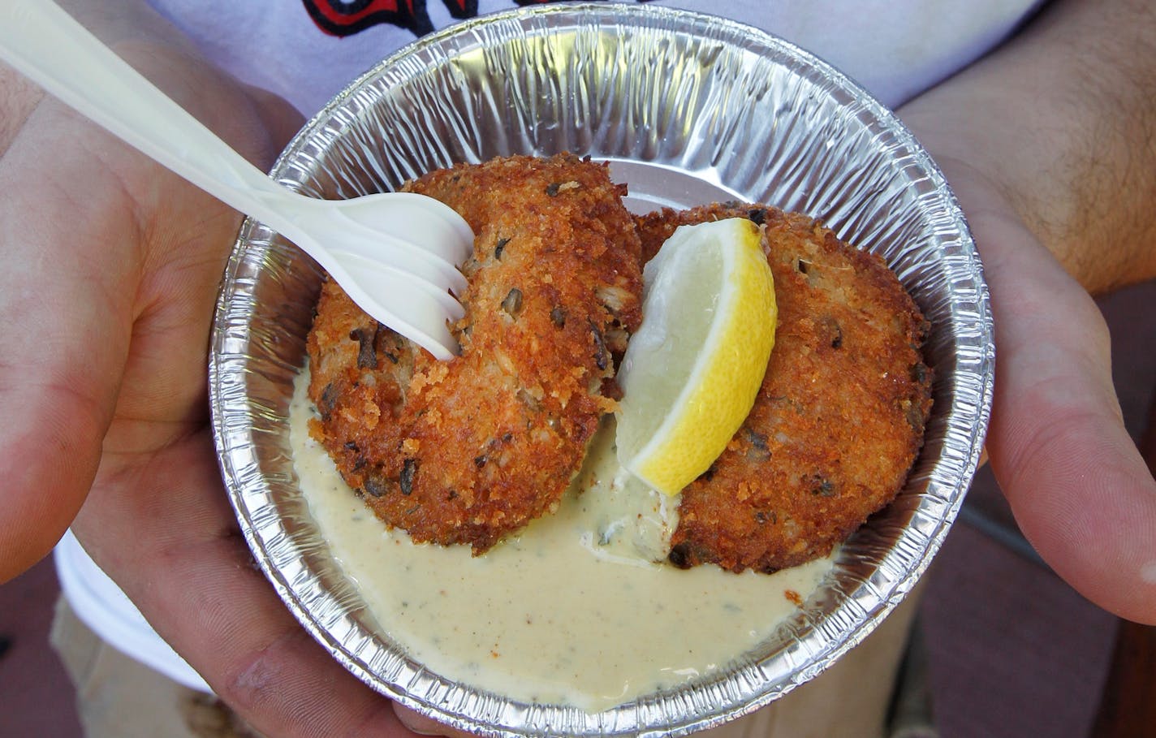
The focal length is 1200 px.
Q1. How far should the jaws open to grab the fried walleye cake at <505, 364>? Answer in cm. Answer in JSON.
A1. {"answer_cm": 5.8}

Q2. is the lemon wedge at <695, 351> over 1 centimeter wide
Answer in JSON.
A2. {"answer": true}

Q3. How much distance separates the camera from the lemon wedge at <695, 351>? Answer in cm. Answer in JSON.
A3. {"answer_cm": 21.8}

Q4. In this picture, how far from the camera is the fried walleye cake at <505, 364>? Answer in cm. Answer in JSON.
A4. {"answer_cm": 22.0}

